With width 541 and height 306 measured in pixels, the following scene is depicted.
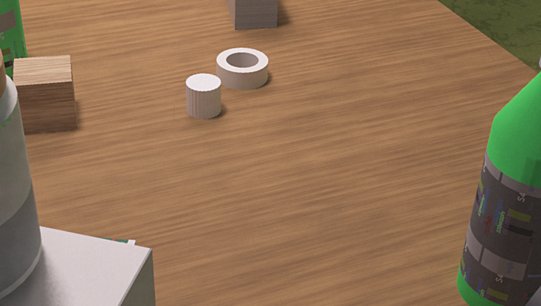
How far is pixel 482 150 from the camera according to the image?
0.701 m

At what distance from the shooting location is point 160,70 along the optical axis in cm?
79.6

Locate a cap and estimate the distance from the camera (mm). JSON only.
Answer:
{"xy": [203, 95], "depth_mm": 713}

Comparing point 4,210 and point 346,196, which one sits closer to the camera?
point 4,210

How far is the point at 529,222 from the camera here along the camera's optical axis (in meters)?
0.485

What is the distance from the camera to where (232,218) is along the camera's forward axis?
0.613 metres

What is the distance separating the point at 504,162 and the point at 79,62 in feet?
1.549

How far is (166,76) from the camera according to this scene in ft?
2.582

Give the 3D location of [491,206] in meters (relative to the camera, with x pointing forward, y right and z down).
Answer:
(0.498, 0.137, 0.033)

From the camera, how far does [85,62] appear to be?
80.4 centimetres

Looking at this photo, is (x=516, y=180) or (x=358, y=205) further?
(x=358, y=205)

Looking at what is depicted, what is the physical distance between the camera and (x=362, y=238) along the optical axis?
1.964 ft

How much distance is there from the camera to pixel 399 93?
0.776 m

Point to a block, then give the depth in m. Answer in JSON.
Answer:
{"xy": [45, 93], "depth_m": 0.679}

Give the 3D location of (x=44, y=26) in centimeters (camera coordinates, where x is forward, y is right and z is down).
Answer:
(86.5, -24.3, -13.6)

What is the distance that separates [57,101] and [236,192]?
0.178 m

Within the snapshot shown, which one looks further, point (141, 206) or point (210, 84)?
point (210, 84)

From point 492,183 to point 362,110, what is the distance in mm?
266

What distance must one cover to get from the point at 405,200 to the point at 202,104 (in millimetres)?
202
